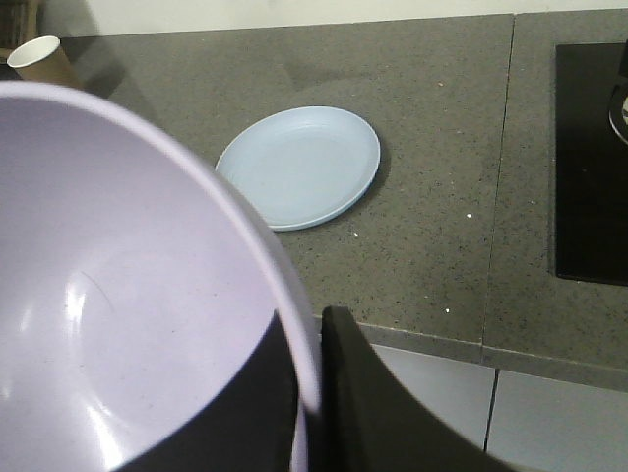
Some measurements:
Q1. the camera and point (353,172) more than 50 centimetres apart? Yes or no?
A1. yes

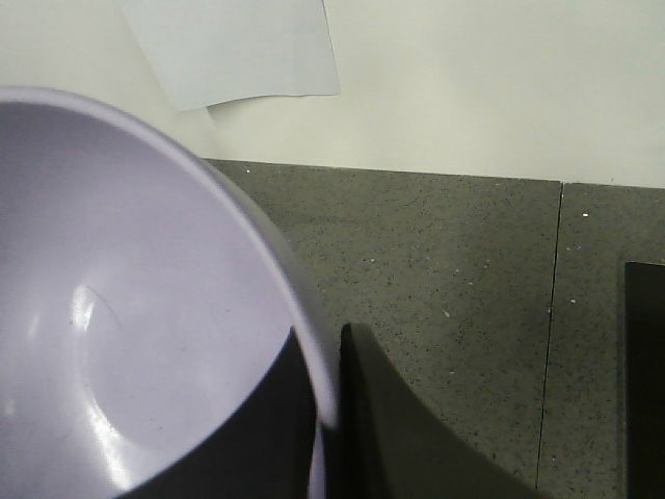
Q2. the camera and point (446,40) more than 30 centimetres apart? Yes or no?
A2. yes

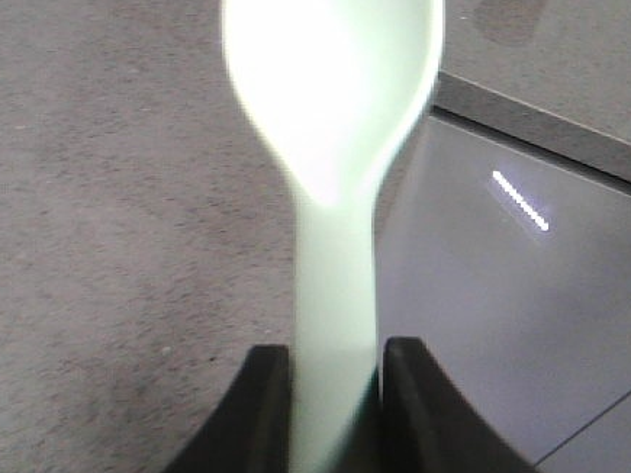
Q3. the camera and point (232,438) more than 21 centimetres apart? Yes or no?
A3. no

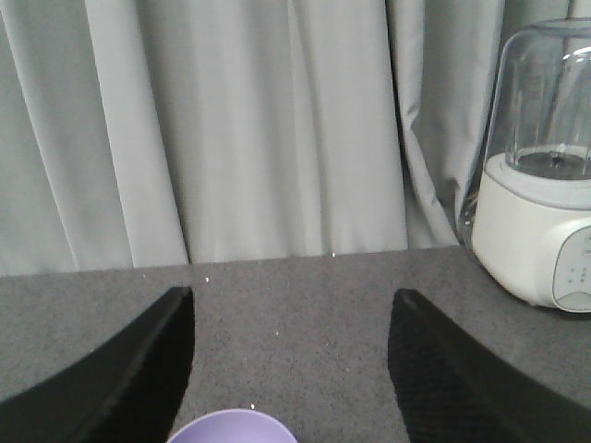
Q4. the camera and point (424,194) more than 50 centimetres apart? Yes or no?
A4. yes

